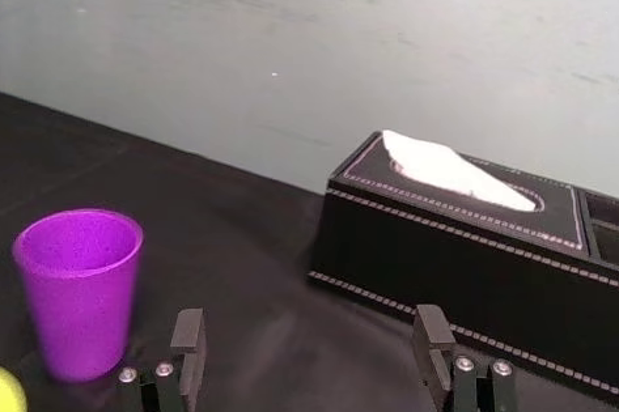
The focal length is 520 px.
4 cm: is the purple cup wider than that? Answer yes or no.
Yes.
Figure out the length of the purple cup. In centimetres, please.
Roughly 9.4 cm.
